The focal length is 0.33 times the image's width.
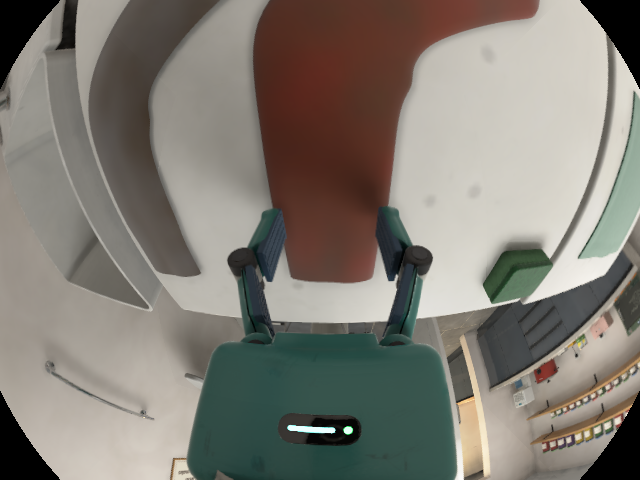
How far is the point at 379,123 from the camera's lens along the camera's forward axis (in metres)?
0.113

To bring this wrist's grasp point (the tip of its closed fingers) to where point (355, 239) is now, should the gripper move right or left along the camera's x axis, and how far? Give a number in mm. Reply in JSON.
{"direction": "right", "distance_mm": 22}

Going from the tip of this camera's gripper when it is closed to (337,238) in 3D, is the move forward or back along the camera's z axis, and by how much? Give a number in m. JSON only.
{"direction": "forward", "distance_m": 0.034}

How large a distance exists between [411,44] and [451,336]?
306.4 cm

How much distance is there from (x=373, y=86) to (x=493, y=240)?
0.634ft

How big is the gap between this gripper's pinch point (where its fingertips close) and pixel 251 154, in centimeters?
7.8

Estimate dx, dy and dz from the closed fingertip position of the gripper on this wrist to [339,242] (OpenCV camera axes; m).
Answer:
(0.009, 0.008, 0.036)

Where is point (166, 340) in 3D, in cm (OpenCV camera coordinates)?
(-87.3, 57.2, 89.6)

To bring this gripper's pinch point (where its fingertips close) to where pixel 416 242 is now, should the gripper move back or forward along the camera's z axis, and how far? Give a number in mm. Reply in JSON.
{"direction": "forward", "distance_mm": 45}

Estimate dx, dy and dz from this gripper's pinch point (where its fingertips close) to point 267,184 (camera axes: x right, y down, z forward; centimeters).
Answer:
(-4.6, -3.6, 1.6)

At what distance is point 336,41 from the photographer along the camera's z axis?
0.266 feet

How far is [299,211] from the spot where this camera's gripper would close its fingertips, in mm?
33

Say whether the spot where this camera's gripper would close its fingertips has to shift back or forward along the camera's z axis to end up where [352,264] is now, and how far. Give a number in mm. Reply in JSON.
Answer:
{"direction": "forward", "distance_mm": 50}

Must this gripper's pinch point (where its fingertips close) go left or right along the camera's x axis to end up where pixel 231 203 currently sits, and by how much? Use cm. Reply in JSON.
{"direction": "left", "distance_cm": 7.9}

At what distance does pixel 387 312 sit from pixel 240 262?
21.9 centimetres

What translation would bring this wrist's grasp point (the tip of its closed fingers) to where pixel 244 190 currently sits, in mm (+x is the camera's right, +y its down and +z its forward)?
(-65, -33, 20)

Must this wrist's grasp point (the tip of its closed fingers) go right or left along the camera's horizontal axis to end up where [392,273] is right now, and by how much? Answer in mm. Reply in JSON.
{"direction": "right", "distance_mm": 33}

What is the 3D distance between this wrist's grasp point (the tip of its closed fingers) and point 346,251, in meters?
0.047

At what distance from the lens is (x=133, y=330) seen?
673 millimetres

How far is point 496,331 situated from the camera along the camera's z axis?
5.650ft
